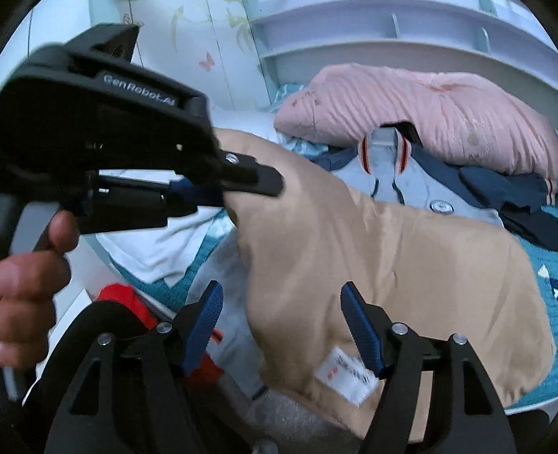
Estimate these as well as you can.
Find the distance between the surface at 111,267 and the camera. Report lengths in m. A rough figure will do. I'd say 0.45 m.
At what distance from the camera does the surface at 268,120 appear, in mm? About 658 mm from the camera.
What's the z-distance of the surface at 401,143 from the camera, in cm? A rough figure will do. The surface at 401,143 sits about 43 cm away.
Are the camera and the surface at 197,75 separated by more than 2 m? No
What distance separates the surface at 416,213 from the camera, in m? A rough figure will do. 0.27 m or so.
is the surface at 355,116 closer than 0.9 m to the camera Yes
